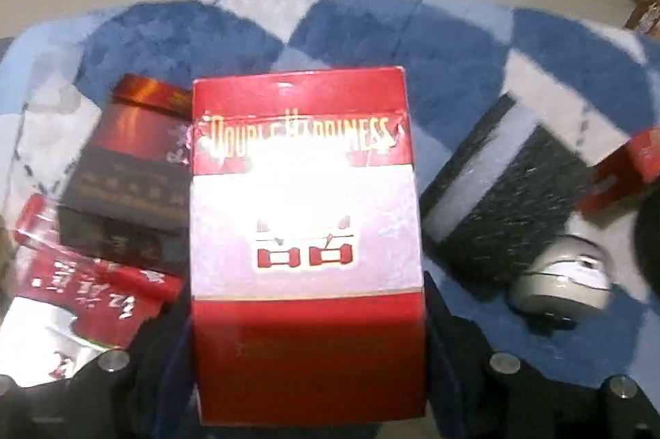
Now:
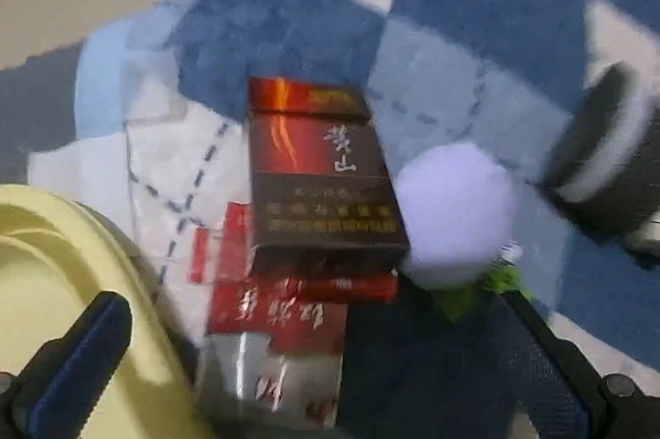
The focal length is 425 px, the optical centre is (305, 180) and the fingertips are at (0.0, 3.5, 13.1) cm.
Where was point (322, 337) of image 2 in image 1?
[126, 329]
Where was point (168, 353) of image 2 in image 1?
out of view
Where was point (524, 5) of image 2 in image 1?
[435, 50]
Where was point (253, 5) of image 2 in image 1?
[165, 21]
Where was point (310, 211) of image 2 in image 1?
[122, 186]
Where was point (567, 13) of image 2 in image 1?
[482, 62]
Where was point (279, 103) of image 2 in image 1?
[140, 96]
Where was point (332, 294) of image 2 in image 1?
[144, 288]
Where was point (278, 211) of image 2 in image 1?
[92, 180]
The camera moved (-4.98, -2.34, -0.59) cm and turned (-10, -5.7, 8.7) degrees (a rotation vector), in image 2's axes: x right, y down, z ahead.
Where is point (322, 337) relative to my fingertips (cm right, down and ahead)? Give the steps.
In image 1: (126, 329)
Lens distortion: too large to triangulate
Depth by eye ≈ 15.2 cm
Right of the camera ≈ 0.6 cm
Down from the camera ≈ 5.9 cm
Offset = (right, down, depth) - fingertips = (0.6, 5.9, 15.2) - (0.0, 3.5, 13.1) = (0.6, 2.4, 2.1) cm
If I closed now, would that point be between the fingertips? no
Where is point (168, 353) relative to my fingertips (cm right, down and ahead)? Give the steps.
In image 1: out of view, so can't triangulate
Depth by eye ≈ 15.7 cm
Right of the camera ≈ -5.6 cm
Down from the camera ≈ 7.1 cm
Offset = (right, down, depth) - fingertips = (-5.6, 7.1, 15.7) - (0.0, 3.5, 13.1) = (-5.6, 3.6, 2.6) cm
If I closed now, would that point be between the fingertips? no
